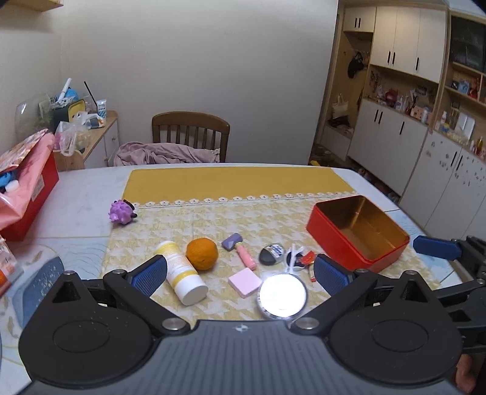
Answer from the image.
**Would a person carrying the pink tube over to the cloth at (130, 154) have to move it toward the right or the left side of the photo?**
Left

**Is the orange at (201, 252) narrow enough to grasp if the fingers open to 7 centimeters? (Y/N)**
Y

**When the orange at (201, 252) is the comparison point, does the cloth at (130, 154) sit farther from the camera or closer to it?**
Farther

